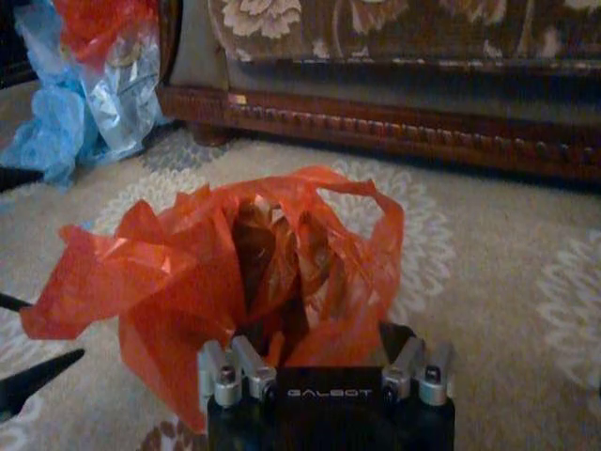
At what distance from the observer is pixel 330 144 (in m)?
0.959

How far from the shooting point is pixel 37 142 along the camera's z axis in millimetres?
966

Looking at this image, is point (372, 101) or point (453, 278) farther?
point (372, 101)

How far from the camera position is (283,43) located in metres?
0.653

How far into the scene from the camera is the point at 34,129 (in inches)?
39.74

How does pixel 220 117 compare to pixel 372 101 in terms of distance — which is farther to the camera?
pixel 220 117

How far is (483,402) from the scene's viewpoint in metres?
0.491

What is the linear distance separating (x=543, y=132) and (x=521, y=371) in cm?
37.8

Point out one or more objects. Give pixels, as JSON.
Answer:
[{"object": "bag", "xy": [58, 313]}]

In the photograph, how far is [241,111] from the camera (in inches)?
34.51

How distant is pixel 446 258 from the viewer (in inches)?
26.24

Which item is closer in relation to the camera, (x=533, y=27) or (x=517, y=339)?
(x=533, y=27)

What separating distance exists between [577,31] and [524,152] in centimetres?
22.2

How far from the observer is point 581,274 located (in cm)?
60.7

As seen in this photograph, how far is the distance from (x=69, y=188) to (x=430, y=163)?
3.621 ft

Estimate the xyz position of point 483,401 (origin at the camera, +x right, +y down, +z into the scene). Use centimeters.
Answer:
(29.2, 20.8, 49.3)

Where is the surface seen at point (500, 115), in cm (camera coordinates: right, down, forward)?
(42.3, -18.6, 65.4)

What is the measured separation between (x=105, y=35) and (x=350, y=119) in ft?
2.624
